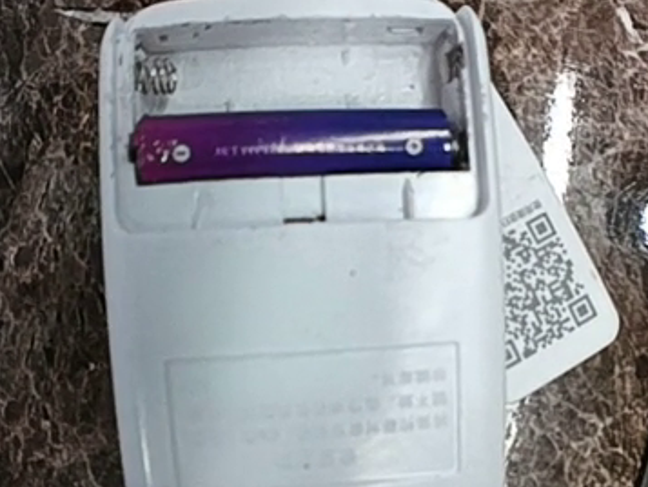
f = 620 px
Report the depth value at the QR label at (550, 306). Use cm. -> about 12.4 cm
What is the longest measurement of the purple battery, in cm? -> about 4.5 cm
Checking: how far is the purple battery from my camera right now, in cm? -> about 8.0 cm
